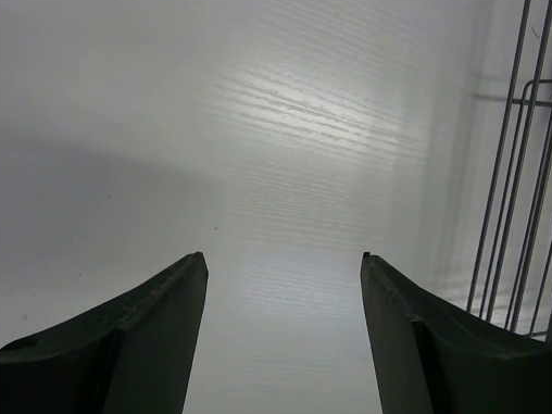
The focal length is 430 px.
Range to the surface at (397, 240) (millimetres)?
Around 312 mm.
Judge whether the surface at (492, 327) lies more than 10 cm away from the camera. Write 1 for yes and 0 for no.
0
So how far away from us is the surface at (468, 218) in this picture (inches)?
Roughly 13 in from the viewpoint.
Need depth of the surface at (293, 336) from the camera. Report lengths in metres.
The camera is 0.31 m from the surface at (293, 336).
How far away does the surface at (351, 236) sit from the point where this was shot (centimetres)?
That's 30 cm.
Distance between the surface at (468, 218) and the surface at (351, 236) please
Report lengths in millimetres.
It's about 100 mm.
